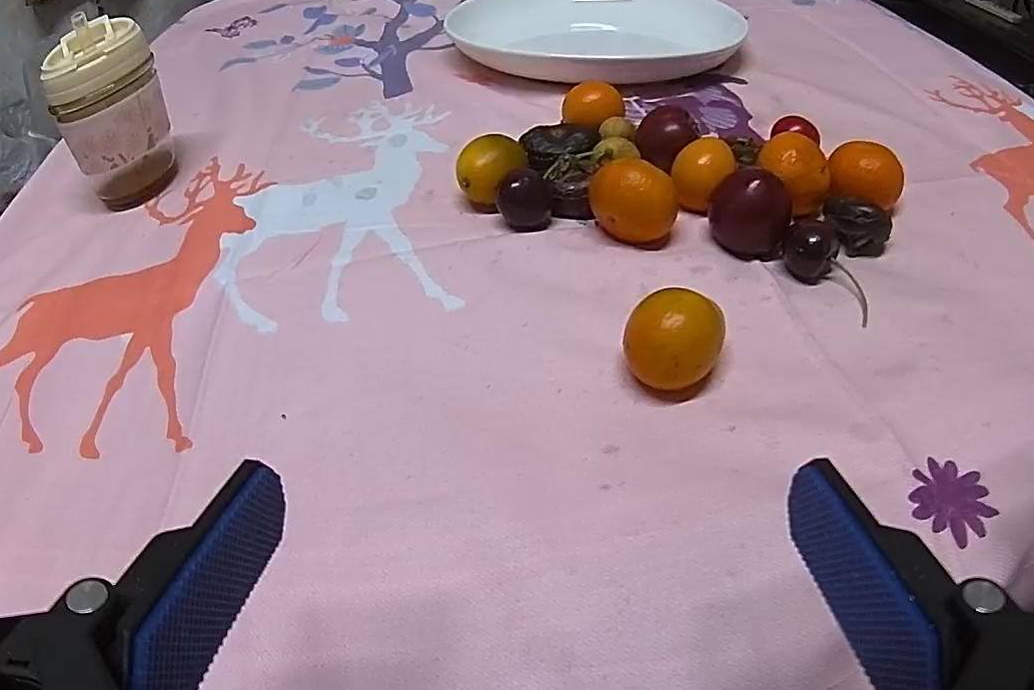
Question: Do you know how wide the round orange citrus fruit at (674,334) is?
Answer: That'd be about 0.035 meters.

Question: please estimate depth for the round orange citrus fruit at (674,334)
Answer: It's 0.207 meters away.

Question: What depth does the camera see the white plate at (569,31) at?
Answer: Its depth is about 0.525 meters.

